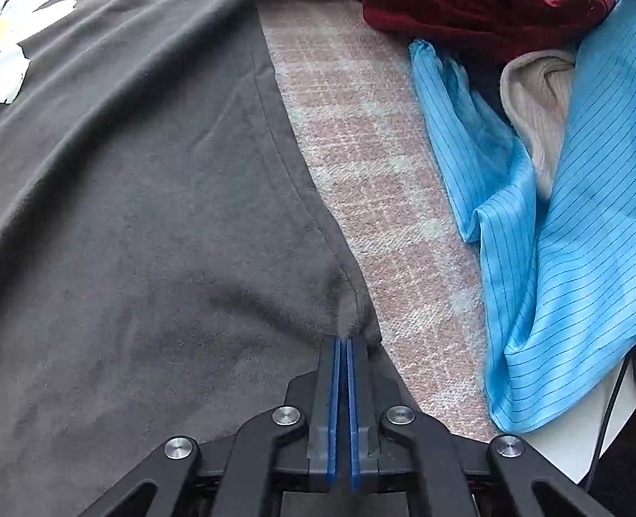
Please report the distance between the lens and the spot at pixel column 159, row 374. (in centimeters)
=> 15.6 cm
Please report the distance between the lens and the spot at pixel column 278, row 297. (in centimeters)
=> 17.9 cm
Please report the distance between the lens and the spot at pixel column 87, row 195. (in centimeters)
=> 17.6 cm
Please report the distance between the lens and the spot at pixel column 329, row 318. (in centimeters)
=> 17.8 cm
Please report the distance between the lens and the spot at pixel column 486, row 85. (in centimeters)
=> 22.4 cm
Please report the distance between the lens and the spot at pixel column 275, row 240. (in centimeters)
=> 19.0 cm
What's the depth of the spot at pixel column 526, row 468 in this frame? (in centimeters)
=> 5.8 cm
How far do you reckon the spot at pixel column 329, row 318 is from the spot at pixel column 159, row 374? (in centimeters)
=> 9.3 cm
